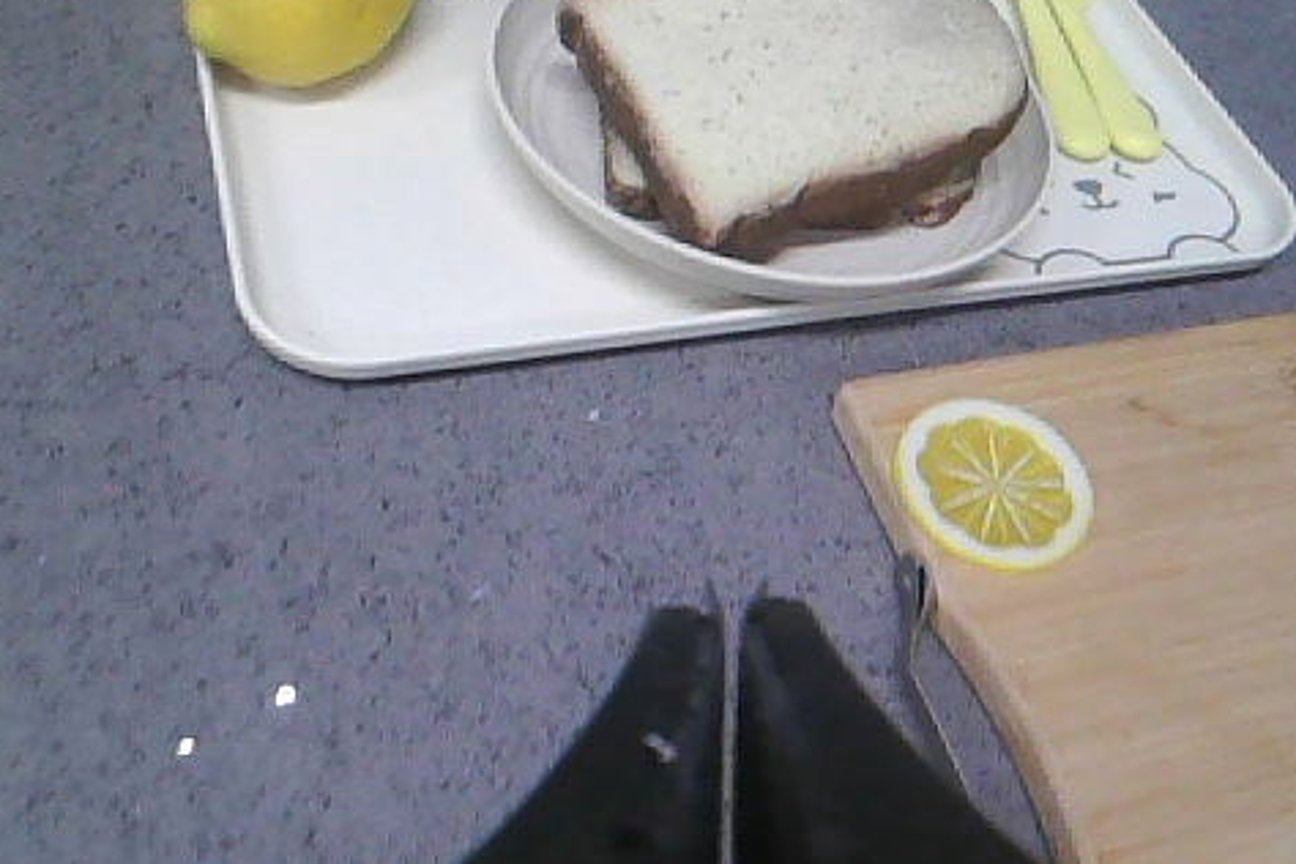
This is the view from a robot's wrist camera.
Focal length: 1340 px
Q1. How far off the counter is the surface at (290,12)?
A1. 4.4 cm

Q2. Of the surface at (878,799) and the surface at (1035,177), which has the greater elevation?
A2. The surface at (878,799)

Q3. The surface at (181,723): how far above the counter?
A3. 0.0 cm

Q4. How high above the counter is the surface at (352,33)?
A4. 3.3 cm

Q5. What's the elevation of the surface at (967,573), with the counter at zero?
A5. 1.9 cm

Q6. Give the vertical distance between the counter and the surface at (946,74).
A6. 5.9 cm

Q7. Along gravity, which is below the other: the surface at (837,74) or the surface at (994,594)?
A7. The surface at (994,594)

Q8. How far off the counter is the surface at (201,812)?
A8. 0.0 cm

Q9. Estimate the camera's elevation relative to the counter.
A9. 30.8 cm

